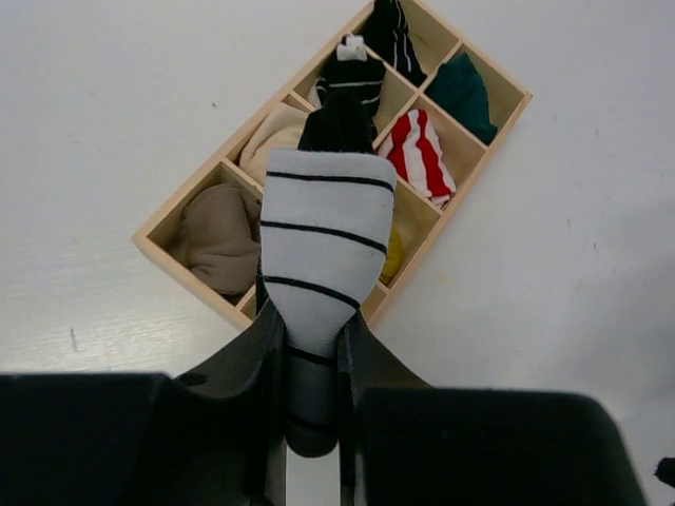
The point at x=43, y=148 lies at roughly 12 inches from the camera.
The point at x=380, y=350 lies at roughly 4 inches from the camera.
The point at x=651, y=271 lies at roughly 16 inches from the camera.
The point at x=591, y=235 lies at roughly 16 inches from the camera.
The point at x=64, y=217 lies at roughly 12 inches from the camera.
